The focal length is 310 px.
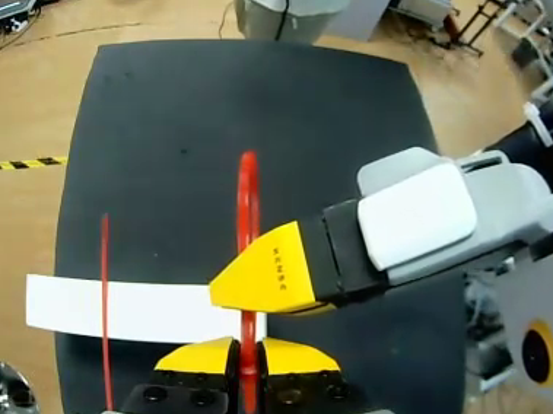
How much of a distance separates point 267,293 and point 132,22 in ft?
6.511

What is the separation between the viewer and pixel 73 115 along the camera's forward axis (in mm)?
1234

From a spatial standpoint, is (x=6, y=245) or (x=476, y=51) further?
(x=476, y=51)

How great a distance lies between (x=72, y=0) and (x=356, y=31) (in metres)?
1.982

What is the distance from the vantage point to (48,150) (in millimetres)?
1159

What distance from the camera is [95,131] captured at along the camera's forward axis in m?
0.441

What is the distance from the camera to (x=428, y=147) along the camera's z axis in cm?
56.4

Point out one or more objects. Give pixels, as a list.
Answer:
- red tape (245, 212)

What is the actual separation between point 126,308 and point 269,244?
0.254 m

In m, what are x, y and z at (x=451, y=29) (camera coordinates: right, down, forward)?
(1.530, -1.495, 2.013)

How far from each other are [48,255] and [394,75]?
4.555 feet

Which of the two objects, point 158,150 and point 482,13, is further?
point 482,13

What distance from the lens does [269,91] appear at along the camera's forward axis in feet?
1.730

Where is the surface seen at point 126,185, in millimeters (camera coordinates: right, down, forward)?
(-226, -32, 427)

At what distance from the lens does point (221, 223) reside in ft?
1.445

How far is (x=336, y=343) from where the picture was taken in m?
0.421

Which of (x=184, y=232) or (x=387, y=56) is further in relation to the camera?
(x=387, y=56)

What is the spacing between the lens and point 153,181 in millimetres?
438
